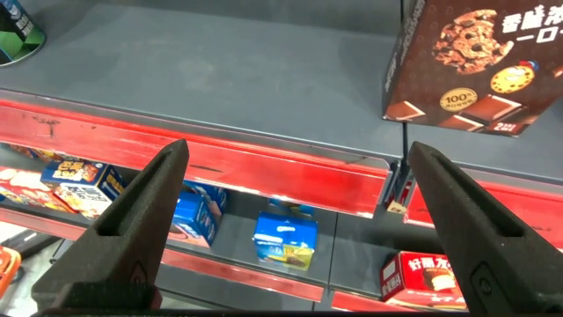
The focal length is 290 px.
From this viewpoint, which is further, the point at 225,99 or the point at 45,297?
the point at 225,99

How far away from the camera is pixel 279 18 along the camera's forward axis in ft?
0.91

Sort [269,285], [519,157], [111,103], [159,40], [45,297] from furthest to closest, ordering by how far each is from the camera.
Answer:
[269,285]
[159,40]
[111,103]
[519,157]
[45,297]

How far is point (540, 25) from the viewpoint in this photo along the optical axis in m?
0.14

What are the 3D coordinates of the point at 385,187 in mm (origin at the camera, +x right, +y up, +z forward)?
(72, -19, 194)

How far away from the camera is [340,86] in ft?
0.73

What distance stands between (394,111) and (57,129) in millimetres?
259

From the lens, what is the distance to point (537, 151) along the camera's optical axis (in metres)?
0.19

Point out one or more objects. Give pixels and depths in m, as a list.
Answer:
- brown cookie box (475, 62): 0.155 m

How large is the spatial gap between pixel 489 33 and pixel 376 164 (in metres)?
0.09

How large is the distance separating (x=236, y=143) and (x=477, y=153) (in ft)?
0.53

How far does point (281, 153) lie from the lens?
19.5cm

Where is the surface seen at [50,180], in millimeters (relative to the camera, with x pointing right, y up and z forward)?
(-387, -38, 483)

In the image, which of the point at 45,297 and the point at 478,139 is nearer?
the point at 45,297

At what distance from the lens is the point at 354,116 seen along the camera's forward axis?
20.8 cm

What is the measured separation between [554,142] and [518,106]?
46 millimetres

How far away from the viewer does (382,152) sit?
0.624 ft

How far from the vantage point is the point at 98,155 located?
237mm
